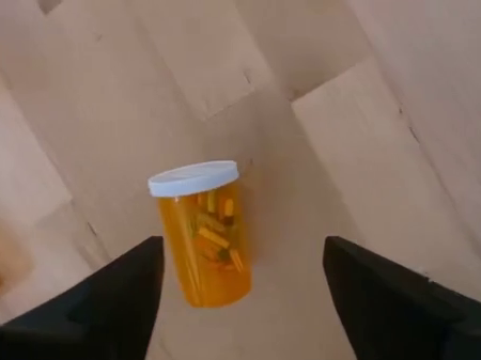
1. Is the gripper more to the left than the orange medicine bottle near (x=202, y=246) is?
No.
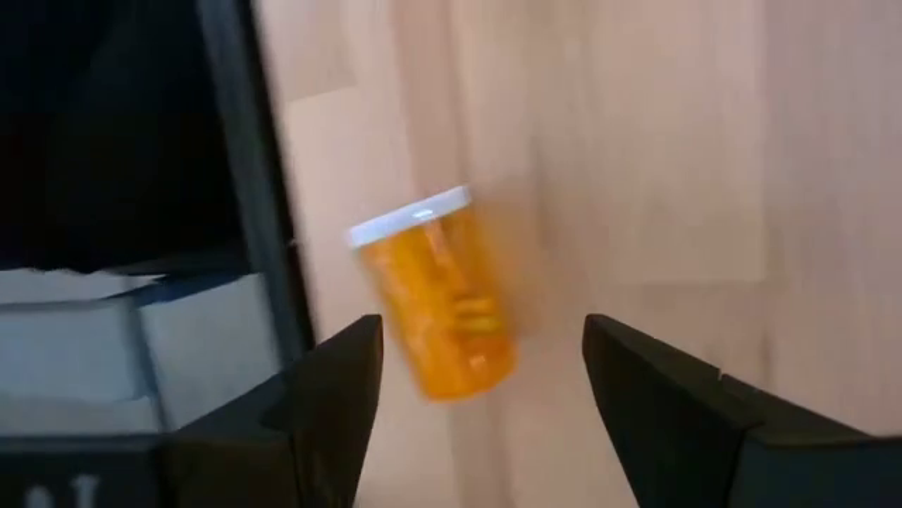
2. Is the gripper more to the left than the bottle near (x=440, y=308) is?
No.
